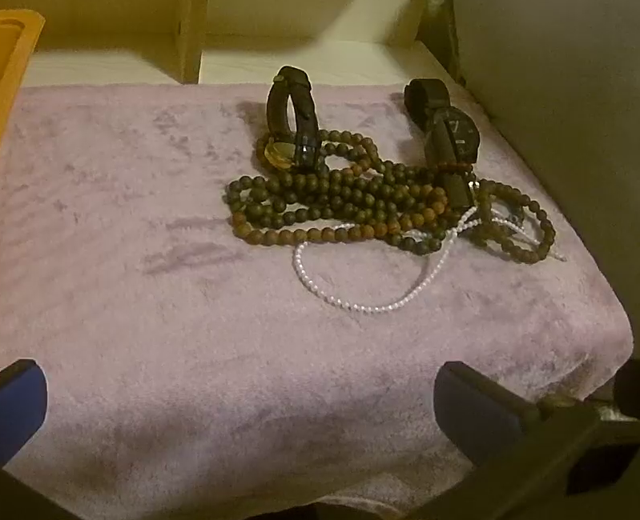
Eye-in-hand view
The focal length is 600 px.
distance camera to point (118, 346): 29 centimeters
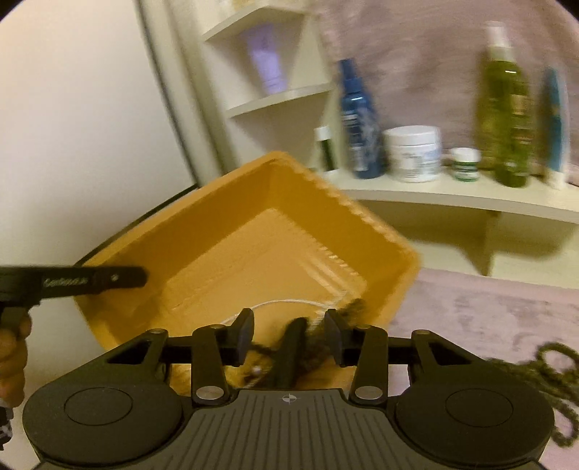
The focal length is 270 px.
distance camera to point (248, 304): 28 centimeters
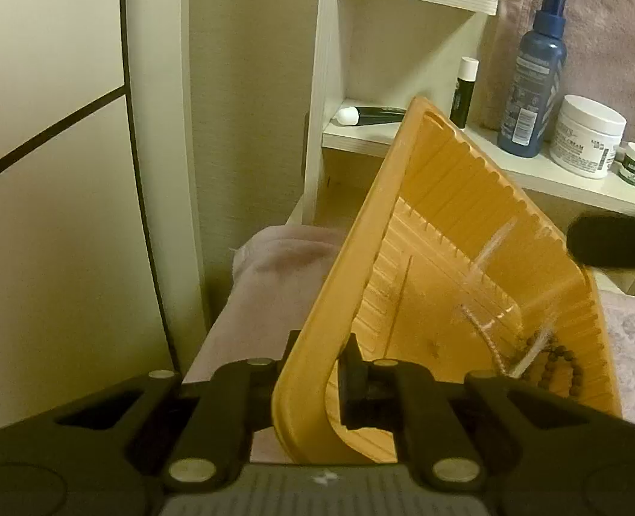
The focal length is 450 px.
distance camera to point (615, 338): 35 centimeters
